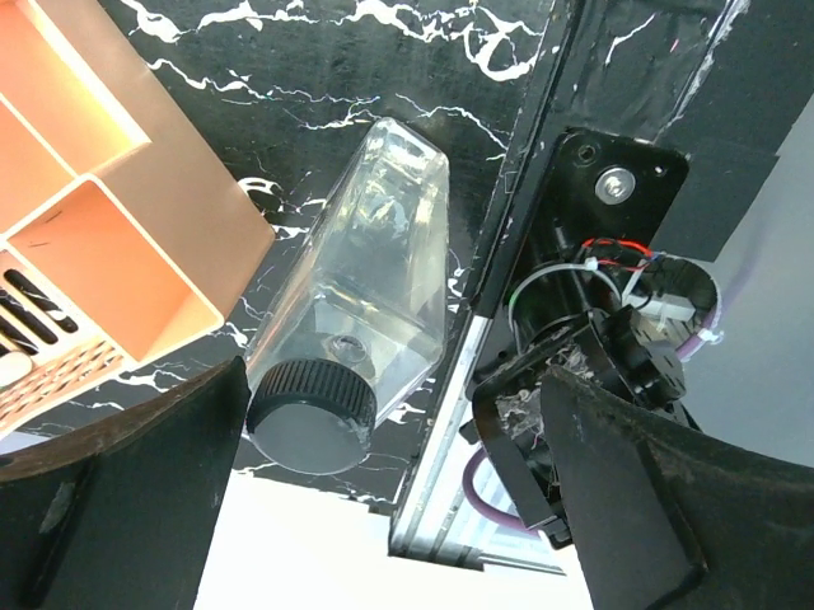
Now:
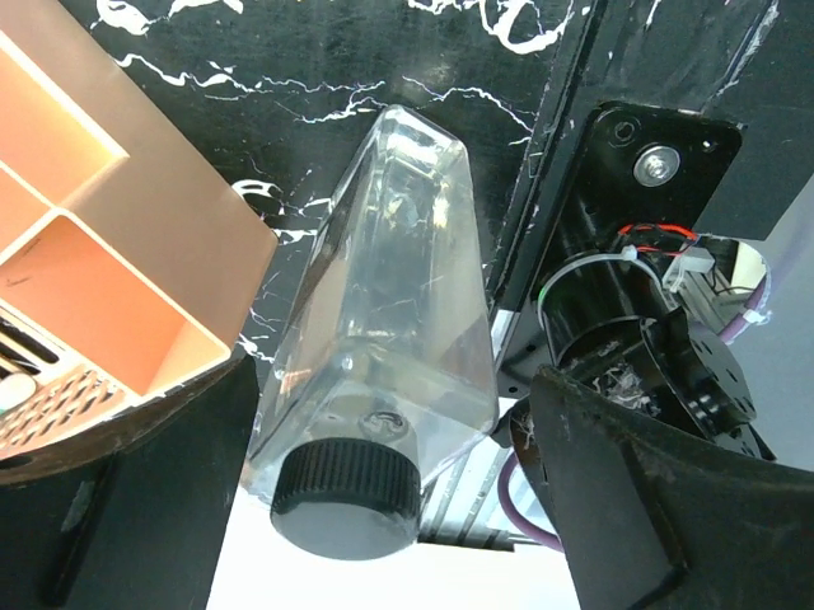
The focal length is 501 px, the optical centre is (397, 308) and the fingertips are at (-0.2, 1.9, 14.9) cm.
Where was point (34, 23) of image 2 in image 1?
[82, 26]
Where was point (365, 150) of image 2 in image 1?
[357, 154]
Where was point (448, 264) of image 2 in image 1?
[423, 251]
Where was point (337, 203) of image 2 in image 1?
[329, 201]
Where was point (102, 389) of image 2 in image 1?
[99, 361]
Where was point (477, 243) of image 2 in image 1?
[448, 234]
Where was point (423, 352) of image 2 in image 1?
[387, 294]
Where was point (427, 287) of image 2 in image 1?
[403, 265]
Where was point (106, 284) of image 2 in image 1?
[117, 258]
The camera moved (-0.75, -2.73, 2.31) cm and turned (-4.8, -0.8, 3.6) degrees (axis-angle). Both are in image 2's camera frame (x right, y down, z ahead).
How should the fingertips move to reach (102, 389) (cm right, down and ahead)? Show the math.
Match in image 1: (99, 361)
Lens distortion: small
Corrected for the turn = (99, 361) rotated by (4.8, 0.8, -3.6) degrees = (113, 337)
Disparity in y = 337 - 389 = -52 px
Pixels from centre = 337 - 308 = 29 px
Depth = (focal length * move down - pixels from centre * move ahead) / disparity = (501 * (-2.73) - 29 * 2.31) / (-52) = (-1367.73 - 66.99) / (-52) = -1434.72 / (-52) = 27.6 cm
Right of the camera ≈ -16.4 cm
Down from the camera ≈ 4.5 cm
From the fingertips = (right, down, depth) - fingertips = (-16.4, 4.5, 27.6) - (-0.2, 1.9, 14.9) = (-16.2, 2.6, 12.7) cm
Would closing now pinch that exact spot? no
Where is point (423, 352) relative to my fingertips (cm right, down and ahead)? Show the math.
Match in image 1: (387, 294)
Lens distortion: small
Corrected for the turn = (387, 294) rotated by (4.8, 0.8, -3.6) degrees = (392, 252)
Disparity in y = 252 - 352 = -100 px
Pixels from centre = 252 - 308 = -56 px
Depth = (focal length * move down - pixels from centre * move ahead) / disparity = (501 * (-2.73) - (-56) * 2.31) / (-100) = (-1367.73 - (-129.36)) / (-100) = -1238.37 / (-100) = 12.4 cm
Right of the camera = (x - centre x) * depth / focal length = (423 - 397) * 12.4 / 501 = 0.6 cm
Down from the camera = (y - centre y) * depth / focal length = (352 - 308) * 12.4 / 501 = 1.1 cm
From the fingertips = (right, down, depth) - fingertips = (0.6, 1.1, 12.4) - (-0.2, 1.9, 14.9) = (0.8, -0.8, -2.5) cm
Would closing now pinch that exact spot? no
